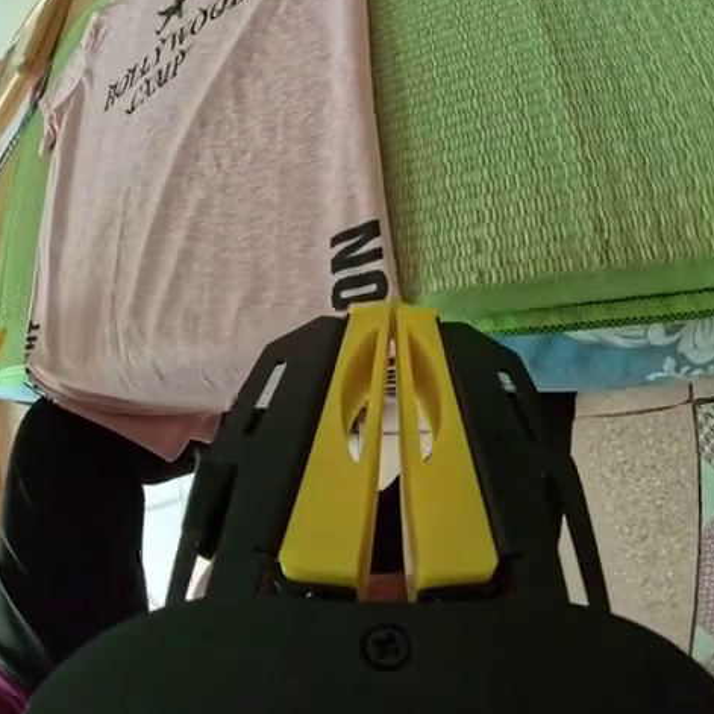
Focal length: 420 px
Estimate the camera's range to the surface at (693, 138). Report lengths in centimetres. I'd estimate 16.8 cm.
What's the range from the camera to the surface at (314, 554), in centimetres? 6.4 cm from the camera.
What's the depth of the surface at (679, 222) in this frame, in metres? Maybe 0.164 m.
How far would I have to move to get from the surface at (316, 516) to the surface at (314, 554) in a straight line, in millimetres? That's roughly 7 mm.
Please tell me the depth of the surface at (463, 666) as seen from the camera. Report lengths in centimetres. Roughly 4.5 cm from the viewpoint.
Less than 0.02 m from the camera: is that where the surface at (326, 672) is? No.
